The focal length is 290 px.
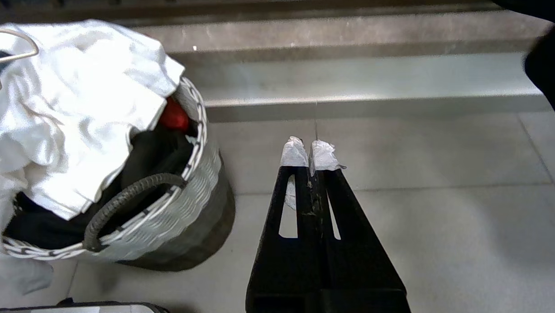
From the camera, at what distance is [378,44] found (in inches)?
25.16

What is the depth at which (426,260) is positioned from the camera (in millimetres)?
673

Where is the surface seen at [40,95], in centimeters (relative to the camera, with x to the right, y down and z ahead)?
(-34.1, -8.8, 42.5)

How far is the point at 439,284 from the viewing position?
2.132 feet

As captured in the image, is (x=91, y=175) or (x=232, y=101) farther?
(x=232, y=101)

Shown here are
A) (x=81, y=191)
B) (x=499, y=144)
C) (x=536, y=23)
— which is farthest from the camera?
(x=499, y=144)

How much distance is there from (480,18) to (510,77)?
0.217m

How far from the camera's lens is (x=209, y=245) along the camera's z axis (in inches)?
25.14

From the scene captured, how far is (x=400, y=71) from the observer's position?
74.9 centimetres

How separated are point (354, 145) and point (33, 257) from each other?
2.331ft

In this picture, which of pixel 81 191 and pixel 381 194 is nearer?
pixel 81 191

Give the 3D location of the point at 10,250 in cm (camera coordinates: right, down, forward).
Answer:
(-35.2, 12.4, 38.9)

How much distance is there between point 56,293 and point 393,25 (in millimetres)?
1003

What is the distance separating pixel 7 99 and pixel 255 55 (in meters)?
0.446

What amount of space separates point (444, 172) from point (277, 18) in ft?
1.904

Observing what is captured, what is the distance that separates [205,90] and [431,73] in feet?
1.966

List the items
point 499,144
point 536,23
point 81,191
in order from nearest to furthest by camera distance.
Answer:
1. point 81,191
2. point 536,23
3. point 499,144

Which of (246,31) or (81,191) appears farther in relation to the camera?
(246,31)

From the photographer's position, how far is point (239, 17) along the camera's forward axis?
0.694m

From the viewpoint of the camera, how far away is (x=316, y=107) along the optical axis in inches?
33.38

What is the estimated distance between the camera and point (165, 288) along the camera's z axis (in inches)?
26.76

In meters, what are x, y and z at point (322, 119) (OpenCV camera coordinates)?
(0.135, -0.109, 0.876)

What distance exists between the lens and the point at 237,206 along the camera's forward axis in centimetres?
77.5
